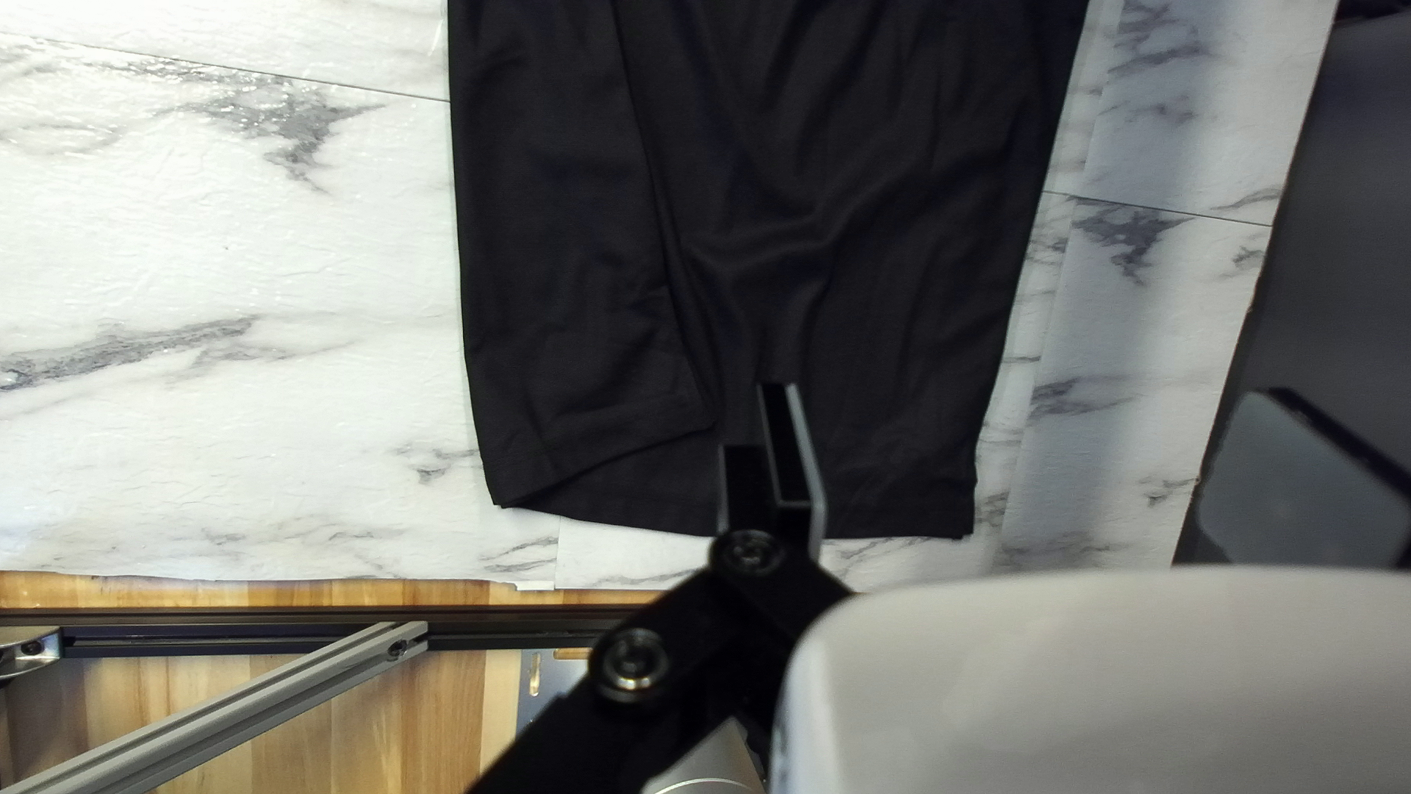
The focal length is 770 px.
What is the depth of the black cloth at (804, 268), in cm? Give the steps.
Physical size ≈ 33.9 cm
Edges: (462, 268), (1019, 268)
Size in the image = 1019 − 462 = 557 px
Depth = focal length × physical size / size in the image = 770 × 33.9 / 557 = 46.9 cm
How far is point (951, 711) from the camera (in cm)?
6.8
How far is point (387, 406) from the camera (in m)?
0.433
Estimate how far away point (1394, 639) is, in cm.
7.2
